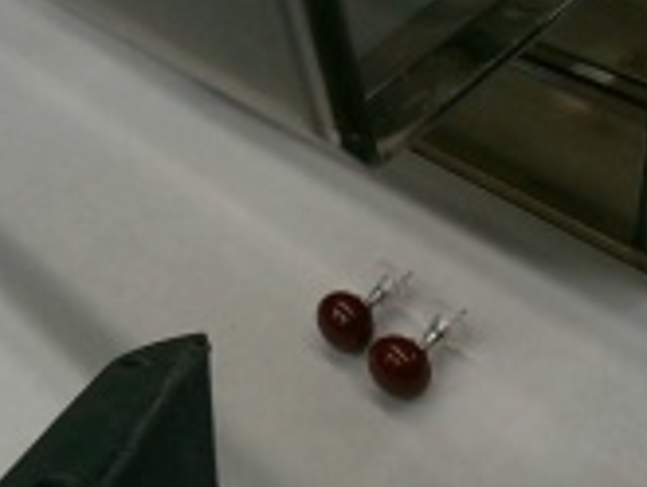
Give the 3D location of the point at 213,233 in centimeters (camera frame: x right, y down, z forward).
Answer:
(-2.2, -0.2, 18.3)

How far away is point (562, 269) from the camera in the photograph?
15.6cm

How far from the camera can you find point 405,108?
3.02 inches

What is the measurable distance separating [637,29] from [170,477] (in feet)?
0.291

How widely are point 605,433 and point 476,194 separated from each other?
0.062 metres

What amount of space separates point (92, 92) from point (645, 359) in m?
0.157

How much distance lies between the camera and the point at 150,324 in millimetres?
167

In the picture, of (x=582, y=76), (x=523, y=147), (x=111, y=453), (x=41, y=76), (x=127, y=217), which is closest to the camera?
(x=111, y=453)

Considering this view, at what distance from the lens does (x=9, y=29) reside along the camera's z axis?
264 mm

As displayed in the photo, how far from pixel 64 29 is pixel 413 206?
0.133 meters

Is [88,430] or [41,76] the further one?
[41,76]

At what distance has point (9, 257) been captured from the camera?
7.50 inches

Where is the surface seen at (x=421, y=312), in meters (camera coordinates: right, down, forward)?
(0.018, 0.013, 0.156)

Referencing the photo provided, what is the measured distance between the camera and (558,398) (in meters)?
0.137

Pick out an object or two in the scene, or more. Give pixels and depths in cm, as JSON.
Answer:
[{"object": "earrings", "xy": [405, 367], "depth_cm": 13.9}]

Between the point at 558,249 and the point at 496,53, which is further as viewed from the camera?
the point at 558,249

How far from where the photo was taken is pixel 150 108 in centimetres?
22.1

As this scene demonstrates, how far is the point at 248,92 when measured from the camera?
8.5 cm
